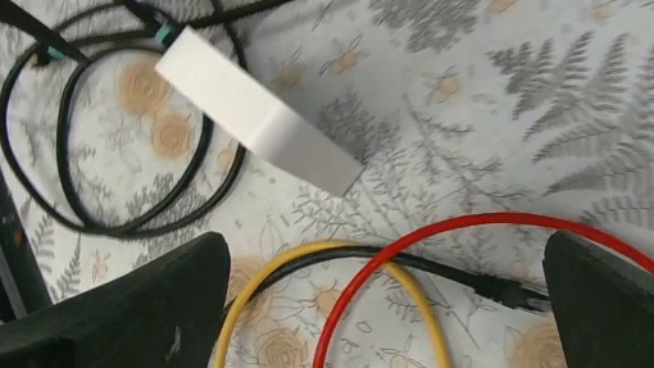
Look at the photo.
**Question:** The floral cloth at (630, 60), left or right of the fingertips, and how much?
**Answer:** Right: 12.5 cm.

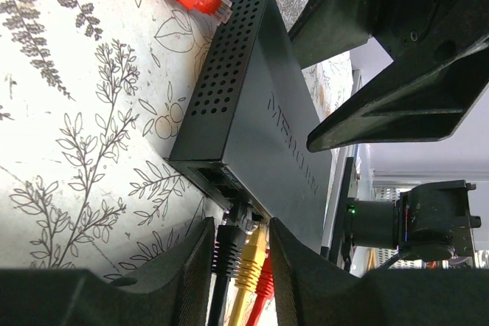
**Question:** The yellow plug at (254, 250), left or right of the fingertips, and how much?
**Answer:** Right: 0.6 cm.

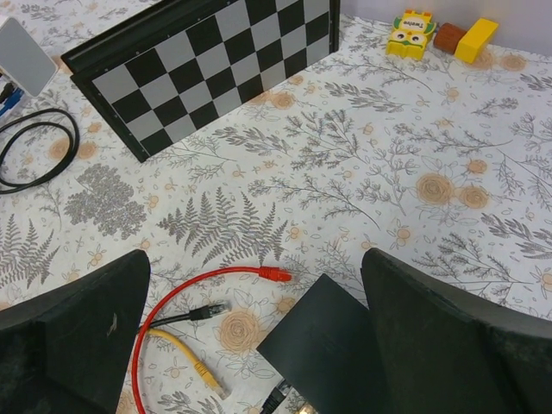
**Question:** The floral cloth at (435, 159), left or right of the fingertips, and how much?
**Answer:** Right: 20.6 cm.

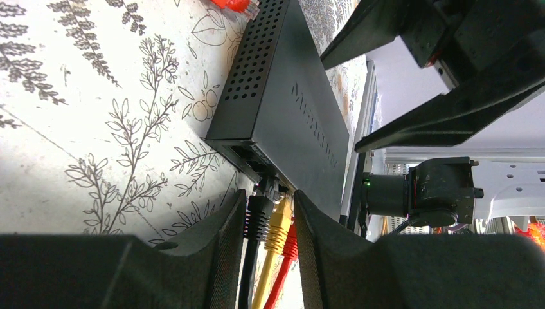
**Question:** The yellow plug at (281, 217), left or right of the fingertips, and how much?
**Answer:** Right: 0.6 cm.

